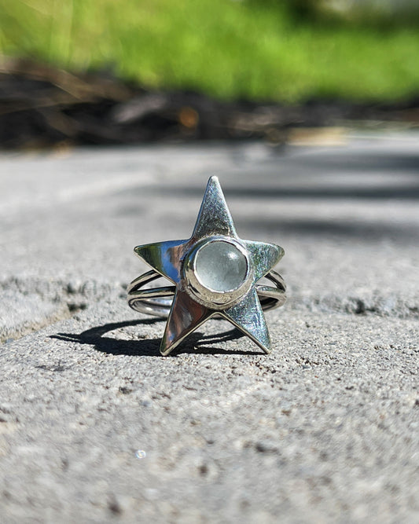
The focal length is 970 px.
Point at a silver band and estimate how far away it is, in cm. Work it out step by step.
Pixel: (166, 294)
Opposite edges: (126, 298), (284, 291)
Apparent size = sqrt((284 - 126)^2 + (298 - 291)^2) = 158 px
True size ≈ 2.2 cm
Distance from the camera = focal length * true size / apparent size = 970 * 2.2 / 158 = 13.5 cm
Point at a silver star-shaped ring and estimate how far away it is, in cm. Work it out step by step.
Pixel: (209, 277)
Opposite edges: (129, 293), (280, 258)
Apparent size = sqrt((280 - 129)^2 + (293 - 258)^2) = 155 px
True size ≈ 2.1 cm
Distance from the camera = focal length * true size / apparent size = 970 * 2.1 / 155 = 13.1 cm
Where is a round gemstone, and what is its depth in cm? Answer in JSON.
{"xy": [221, 266], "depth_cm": 13.0}
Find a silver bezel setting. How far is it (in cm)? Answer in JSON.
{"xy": [207, 291], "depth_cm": 12.8}
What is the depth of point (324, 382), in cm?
11.8
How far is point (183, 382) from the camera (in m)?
0.118
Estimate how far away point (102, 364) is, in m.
0.124
